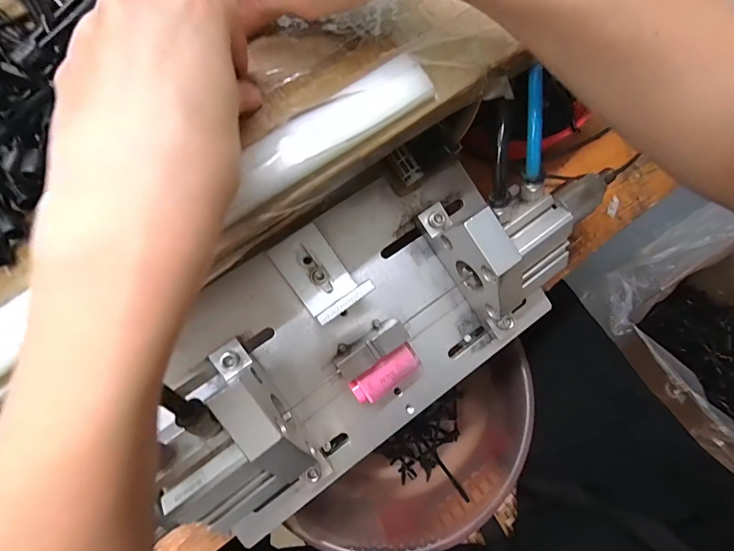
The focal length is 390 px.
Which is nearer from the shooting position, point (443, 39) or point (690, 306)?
point (443, 39)

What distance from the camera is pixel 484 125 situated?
336 millimetres

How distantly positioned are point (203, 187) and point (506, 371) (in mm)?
468

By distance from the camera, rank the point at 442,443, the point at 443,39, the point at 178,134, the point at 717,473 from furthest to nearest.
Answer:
the point at 442,443 > the point at 717,473 > the point at 443,39 > the point at 178,134

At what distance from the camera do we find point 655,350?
22.28 inches

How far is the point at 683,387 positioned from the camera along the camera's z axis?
540 mm

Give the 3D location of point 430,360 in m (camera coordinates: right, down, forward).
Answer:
(0.047, 0.063, 0.285)

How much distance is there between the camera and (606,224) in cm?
32.9

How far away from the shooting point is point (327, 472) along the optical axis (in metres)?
0.25

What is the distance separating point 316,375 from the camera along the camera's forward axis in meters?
0.27

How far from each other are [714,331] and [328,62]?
3.217ft

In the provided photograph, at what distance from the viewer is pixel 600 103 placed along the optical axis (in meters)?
0.20

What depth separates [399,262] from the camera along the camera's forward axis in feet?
0.93

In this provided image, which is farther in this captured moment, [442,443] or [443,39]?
[442,443]

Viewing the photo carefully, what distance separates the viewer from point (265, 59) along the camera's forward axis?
217 mm

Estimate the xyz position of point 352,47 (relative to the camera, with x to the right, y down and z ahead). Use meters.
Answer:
(-0.008, -0.125, 0.215)

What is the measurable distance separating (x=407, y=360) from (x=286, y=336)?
0.08 m

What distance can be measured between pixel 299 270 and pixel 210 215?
14.3cm

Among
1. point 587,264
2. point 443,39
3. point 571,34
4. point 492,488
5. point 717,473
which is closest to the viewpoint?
point 571,34

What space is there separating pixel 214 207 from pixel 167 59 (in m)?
0.05

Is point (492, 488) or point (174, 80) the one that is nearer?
point (174, 80)

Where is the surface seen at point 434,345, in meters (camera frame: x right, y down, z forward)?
(0.050, 0.052, 0.286)

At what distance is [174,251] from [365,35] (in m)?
0.17
